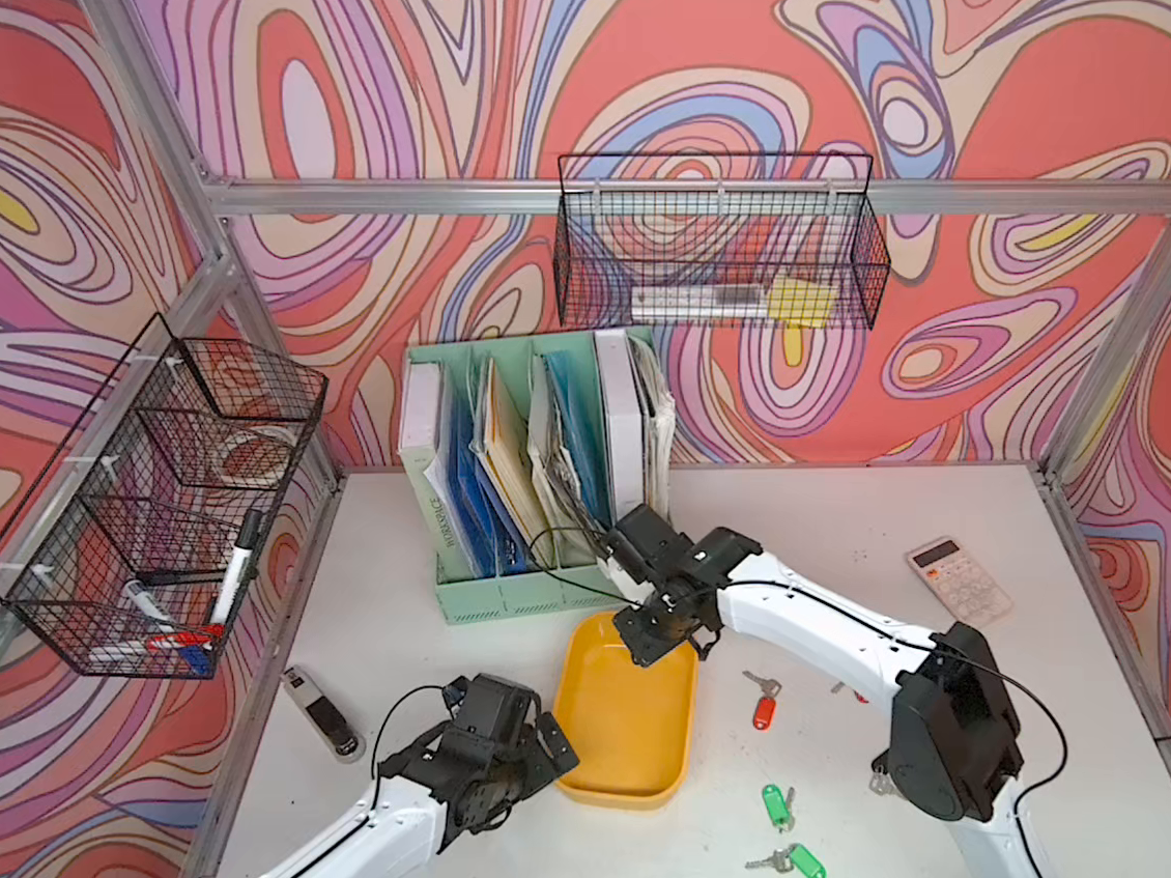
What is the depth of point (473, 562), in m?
1.006
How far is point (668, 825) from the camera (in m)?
0.882
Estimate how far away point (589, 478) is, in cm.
100.7
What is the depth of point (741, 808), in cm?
88.7
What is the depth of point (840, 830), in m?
0.866
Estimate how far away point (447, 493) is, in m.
0.905
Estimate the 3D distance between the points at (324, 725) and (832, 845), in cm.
60.6
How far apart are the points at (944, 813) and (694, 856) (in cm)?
37.0
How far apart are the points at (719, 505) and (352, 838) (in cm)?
79.7
